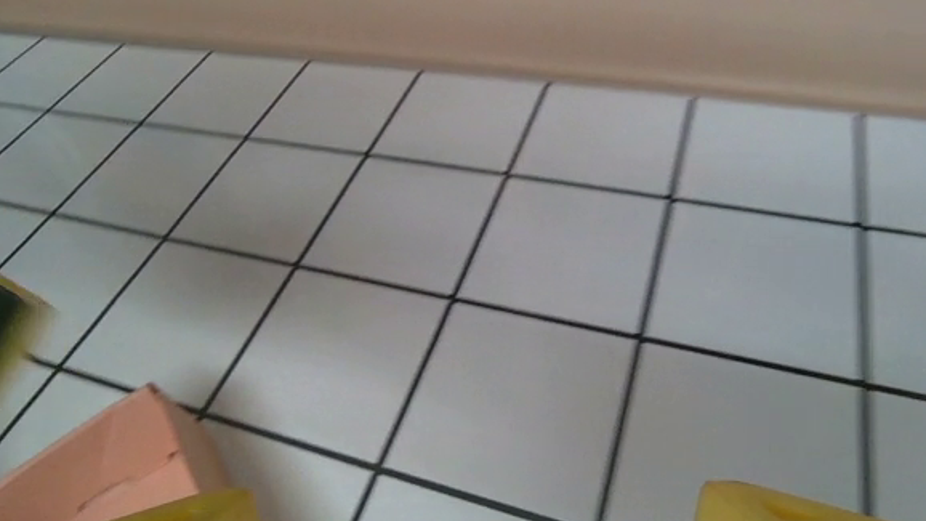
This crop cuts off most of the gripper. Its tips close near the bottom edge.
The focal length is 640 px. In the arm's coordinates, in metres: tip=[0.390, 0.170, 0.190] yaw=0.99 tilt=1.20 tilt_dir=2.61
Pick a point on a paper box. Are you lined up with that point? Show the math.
Paper box: at (143, 456)
Spot straight below the gripper: below the picture
Error right in the picture ≈ -0.173 m
Error up in the picture ≈ 0.101 m
Picture right, in the arm's axes = (cos(yaw), sin(yaw)) = (cos(0.99), sin(0.99)) = (0.549, 0.836)
Picture up, in the arm's axes = (-sin(yaw), cos(yaw)) = (-0.836, 0.549)
Move = error right × picture right + error up × picture up = -0.173 × (0.549, 0.836) + 0.101 × (-0.836, 0.549) = (-0.179, -0.089) m
Target = tip + move = (0.390, 0.170) + (-0.179, -0.089) = (0.211, 0.081) m
Length of the move = √((-0.179)² + (-0.089)²) = 0.200 m
Lined up (within 0.02 m)? 0.200 ≥ 0.02, so no
